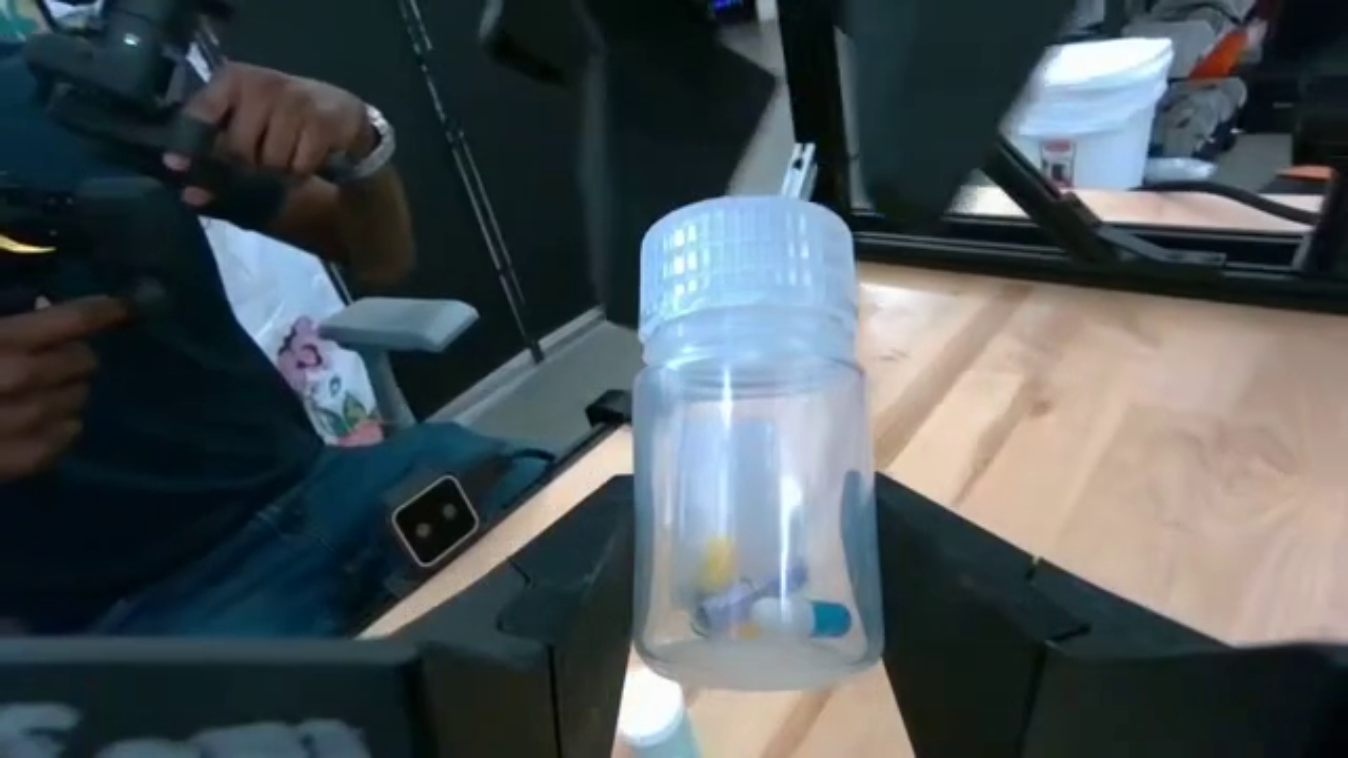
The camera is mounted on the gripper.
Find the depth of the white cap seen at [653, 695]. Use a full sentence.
The estimated depth of the white cap seen at [653, 695] from the camera is 0.233 m.
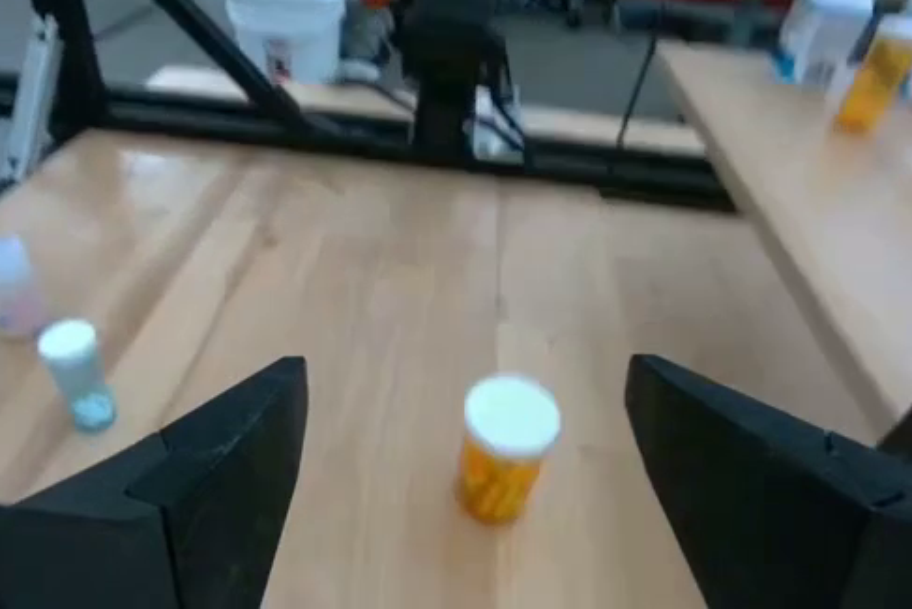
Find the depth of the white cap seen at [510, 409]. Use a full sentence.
The estimated depth of the white cap seen at [510, 409] from the camera is 0.282 m.
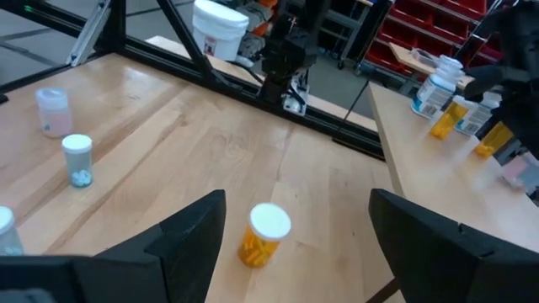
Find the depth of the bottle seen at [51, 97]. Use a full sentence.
The estimated depth of the bottle seen at [51, 97] from the camera is 0.332 m.
